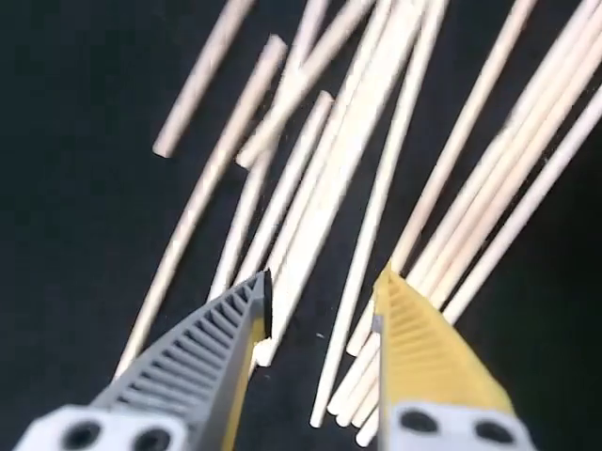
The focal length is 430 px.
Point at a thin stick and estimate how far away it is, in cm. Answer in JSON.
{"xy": [273, 54], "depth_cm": 19.5}
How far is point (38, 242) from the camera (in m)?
0.236
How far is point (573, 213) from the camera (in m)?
0.160
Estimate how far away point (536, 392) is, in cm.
16.4
